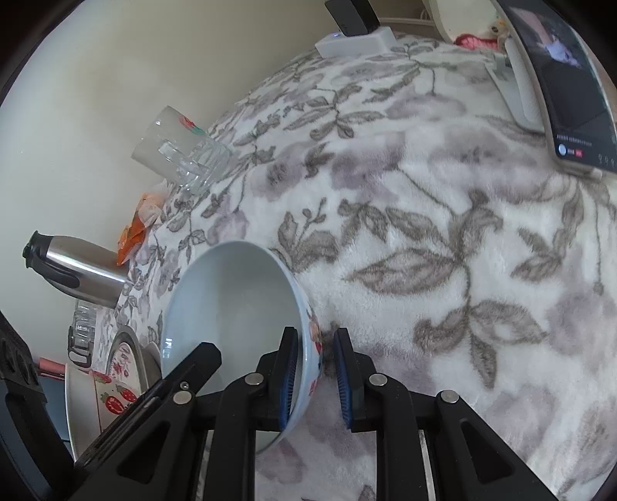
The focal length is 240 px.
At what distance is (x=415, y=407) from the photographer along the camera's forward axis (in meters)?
0.066

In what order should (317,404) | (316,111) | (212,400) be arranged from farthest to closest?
(316,111) > (317,404) > (212,400)

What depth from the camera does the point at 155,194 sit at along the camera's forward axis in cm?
35.1

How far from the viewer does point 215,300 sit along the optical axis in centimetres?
14.8

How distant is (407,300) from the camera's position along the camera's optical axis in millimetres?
115

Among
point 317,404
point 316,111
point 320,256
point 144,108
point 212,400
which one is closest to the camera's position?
point 212,400

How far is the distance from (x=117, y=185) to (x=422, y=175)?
62.4 cm

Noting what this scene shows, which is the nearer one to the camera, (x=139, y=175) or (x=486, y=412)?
(x=486, y=412)

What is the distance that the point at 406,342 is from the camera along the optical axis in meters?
0.109

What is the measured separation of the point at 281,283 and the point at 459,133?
157 millimetres

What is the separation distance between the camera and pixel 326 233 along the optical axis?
0.153 metres

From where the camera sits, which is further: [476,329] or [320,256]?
[320,256]

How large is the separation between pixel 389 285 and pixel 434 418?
74 mm

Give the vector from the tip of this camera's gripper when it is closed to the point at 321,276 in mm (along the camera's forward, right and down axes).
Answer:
(17, 4, -34)

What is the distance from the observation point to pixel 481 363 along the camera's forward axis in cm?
8.6

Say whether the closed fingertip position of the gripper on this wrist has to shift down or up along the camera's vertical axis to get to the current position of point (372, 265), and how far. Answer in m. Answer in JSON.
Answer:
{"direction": "up", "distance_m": 0.040}

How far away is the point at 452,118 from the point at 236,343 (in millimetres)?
223

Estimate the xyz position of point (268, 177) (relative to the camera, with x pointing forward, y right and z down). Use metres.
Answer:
(0.205, -0.041, -0.088)

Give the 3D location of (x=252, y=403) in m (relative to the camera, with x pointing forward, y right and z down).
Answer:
(0.069, -0.020, 0.044)

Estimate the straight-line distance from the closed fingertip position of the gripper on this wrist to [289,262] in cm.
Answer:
5.7

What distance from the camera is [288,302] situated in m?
0.132

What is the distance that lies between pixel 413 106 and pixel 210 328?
23.2 centimetres

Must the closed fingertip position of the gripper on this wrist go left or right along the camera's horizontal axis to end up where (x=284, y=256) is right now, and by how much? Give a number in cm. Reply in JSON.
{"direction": "left", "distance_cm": 2.1}

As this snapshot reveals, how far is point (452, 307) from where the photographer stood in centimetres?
10.1

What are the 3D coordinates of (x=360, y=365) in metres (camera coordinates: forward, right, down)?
(0.089, 0.019, 0.037)

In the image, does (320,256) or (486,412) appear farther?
(320,256)

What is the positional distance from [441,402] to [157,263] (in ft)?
1.215
